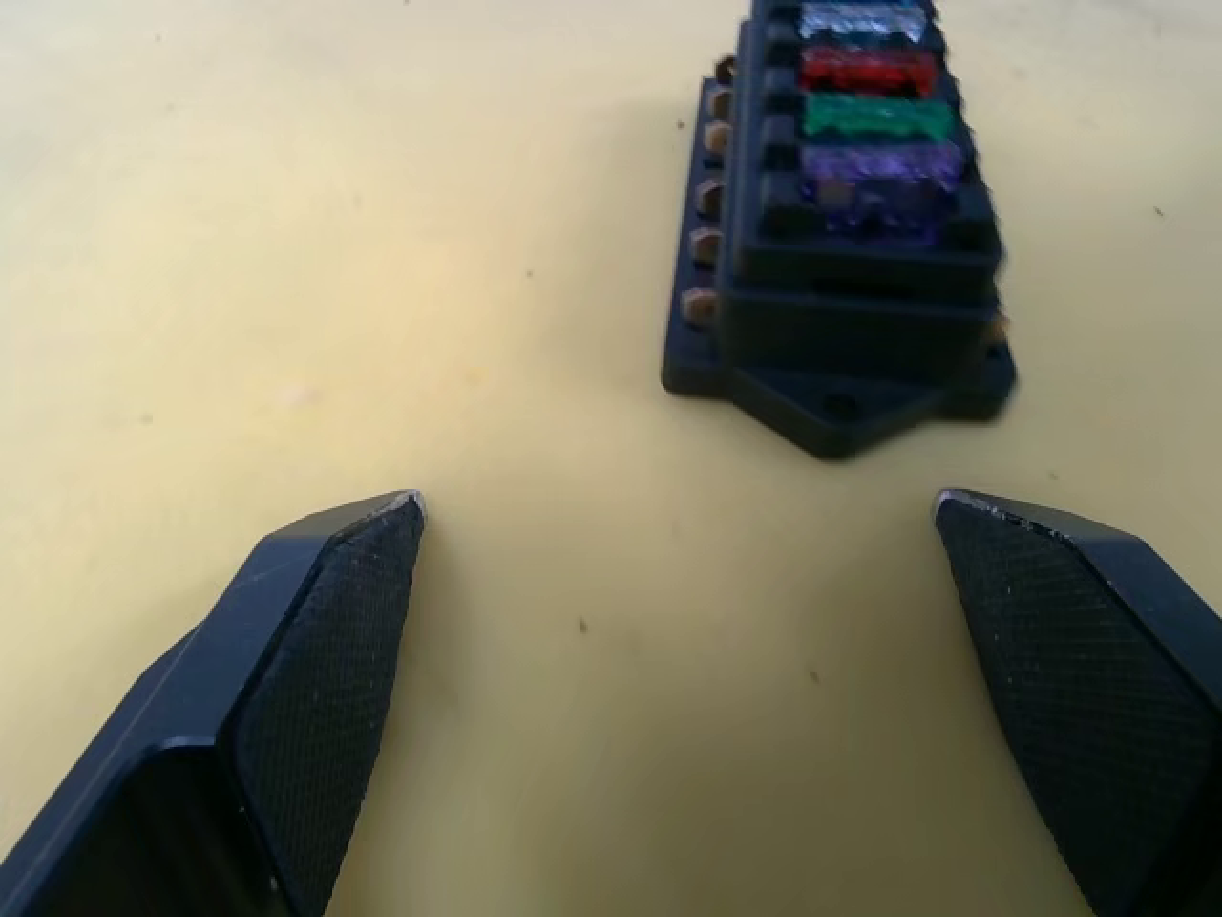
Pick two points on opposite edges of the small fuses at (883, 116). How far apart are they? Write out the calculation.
True span ~ 2.1 cm
Endpoints: (804, 114), (953, 118)
Apparent span = sqrt((953 - 804)**2 + (118 - 114)**2) = 149 px
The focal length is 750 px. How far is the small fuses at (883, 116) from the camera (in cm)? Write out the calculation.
Depth = focal length * true span / apparent span = 750 * 2.1 / 149 = 10.6 cm
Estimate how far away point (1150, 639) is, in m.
0.063
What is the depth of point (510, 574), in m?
0.101
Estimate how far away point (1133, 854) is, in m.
0.065
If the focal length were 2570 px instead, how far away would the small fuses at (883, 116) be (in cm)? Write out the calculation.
Depth = focal length * true span / apparent span = 2570 * 2.1 / 149 = 36.2 cm
